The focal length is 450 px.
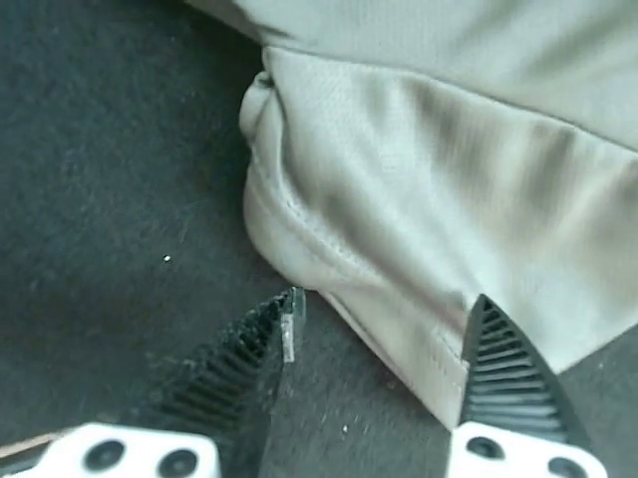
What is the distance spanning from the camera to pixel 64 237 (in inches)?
5.13

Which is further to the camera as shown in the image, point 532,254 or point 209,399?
point 532,254

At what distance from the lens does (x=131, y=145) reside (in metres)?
0.122

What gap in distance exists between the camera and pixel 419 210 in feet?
0.482

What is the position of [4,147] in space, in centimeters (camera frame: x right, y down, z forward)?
(-8.8, -2.5, 12.1)

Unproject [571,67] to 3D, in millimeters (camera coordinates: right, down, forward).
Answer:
(75, -53, 139)

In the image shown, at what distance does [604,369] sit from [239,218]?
0.133m

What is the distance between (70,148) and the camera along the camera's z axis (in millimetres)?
122

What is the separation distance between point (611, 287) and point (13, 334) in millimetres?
198

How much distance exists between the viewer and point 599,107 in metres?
0.141

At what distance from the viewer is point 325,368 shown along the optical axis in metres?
0.150

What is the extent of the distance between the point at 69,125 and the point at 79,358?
0.242 ft

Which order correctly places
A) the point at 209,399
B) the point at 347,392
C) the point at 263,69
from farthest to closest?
the point at 347,392 > the point at 263,69 > the point at 209,399

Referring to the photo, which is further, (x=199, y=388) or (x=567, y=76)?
(x=567, y=76)

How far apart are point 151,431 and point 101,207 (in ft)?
0.221

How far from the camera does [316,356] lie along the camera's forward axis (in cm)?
14.8

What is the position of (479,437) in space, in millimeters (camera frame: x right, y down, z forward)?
(30, 40, 90)

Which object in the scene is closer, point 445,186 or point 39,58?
point 39,58

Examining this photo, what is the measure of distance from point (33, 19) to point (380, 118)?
0.310 ft

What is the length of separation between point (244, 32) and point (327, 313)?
87mm

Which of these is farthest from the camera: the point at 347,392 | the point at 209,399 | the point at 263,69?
the point at 347,392

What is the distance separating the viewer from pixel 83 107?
11.8cm

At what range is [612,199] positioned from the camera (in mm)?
148
